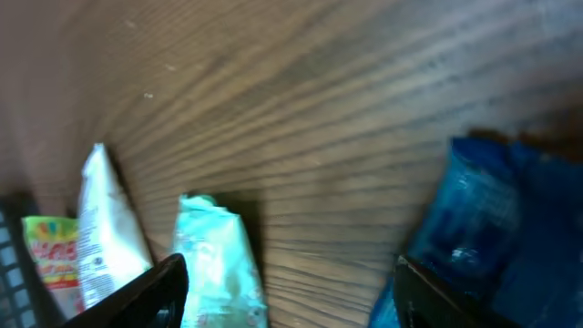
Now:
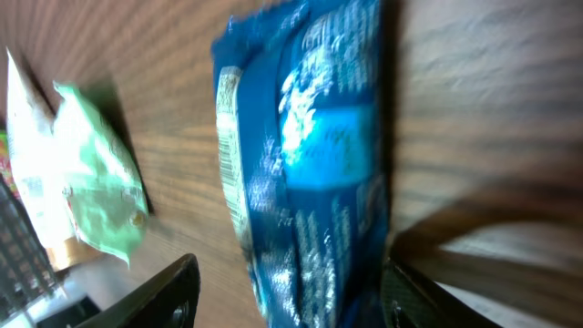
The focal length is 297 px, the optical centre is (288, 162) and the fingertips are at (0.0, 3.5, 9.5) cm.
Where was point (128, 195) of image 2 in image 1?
[252, 316]
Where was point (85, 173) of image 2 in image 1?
[221, 297]
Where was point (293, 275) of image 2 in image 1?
out of view
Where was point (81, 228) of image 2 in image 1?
out of view
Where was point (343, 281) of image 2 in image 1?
out of view
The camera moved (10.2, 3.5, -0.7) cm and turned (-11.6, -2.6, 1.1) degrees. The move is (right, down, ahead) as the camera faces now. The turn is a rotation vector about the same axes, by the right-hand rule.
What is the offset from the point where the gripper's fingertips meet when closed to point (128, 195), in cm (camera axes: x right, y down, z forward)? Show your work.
In image 1: (252, 316)
Lens distortion: small
Without the rotation = (252, 316) rotated by (11.6, 2.6, -1.1) degrees = (270, 246)
Shift in x = 270 - 128 = 142 px
Pixels from centre = 270 - 288 = -18 px
Depth = (focal length * move right - pixels from centre * move ahead) / shift = (297 * 10.2 - (-18) * (-0.7)) / 142 = (3029.4 - 12.6) / 142 = 3016.8 / 142 = 21.2 cm
Right of the camera = (x - centre x) * depth / focal length = (128 - 288) * 21.2 / 297 = -11.4 cm
Down from the camera = (y - centre y) * depth / focal length = (195 - 162) * 21.2 / 297 = 2.4 cm
From the fingertips = (right, down, depth) - fingertips = (-11.4, 2.4, 21.2) - (0.0, 3.5, 9.5) = (-11.4, -1.1, 11.7) cm
Is that point where the fingertips would close? no
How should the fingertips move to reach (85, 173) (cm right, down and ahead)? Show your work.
In image 1: (221, 297)
Lens distortion: small
Without the rotation = (221, 297) rotated by (11.6, 2.6, -1.1) degrees = (241, 230)
Shift in x = 241 - 85 = 156 px
Pixels from centre = 241 - 288 = -47 px
Depth = (focal length * move right - pixels from centre * move ahead) / shift = (297 * 10.2 - (-47) * (-0.7)) / 156 = (3029.4 - 32.9) / 156 = 2996.5 / 156 = 19.2 cm
Right of the camera ~ -13.3 cm
Down from the camera ~ 0.7 cm
From the fingertips = (right, down, depth) - fingertips = (-13.3, 0.7, 19.2) - (0.0, 3.5, 9.5) = (-13.3, -2.8, 9.7) cm
Is that point where the fingertips would close? no
